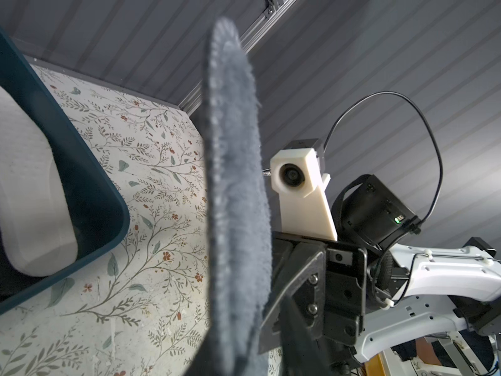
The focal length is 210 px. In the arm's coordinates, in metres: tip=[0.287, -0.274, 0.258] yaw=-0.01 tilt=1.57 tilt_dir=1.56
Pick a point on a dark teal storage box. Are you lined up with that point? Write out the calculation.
Dark teal storage box: pixel (89, 178)
Where the gripper would land, going straight down: below the image
Gap right in the image ≈ -0.122 m
Gap up in the image ≈ 0.182 m
Image right, in the arm's axes = (cos(yaw), sin(yaw)) = (cos(-0.01), sin(-0.01)) = (1.000, -0.010)
Image up, in the arm's axes = (-sin(yaw), cos(yaw)) = (0.010, 1.000)
Move = gap right × image right + gap up × image up = -0.122 × (1.000, -0.010) + 0.182 × (0.010, 1.000) = (-0.120, 0.183) m
Target = tip + move = (0.287, -0.274) + (-0.120, 0.183) = (0.167, -0.091) m
Length of the move = √((-0.120)² + 0.183²) = 0.219 m
Lined up (within 0.02 m)? 0.219 ≥ 0.02, so no
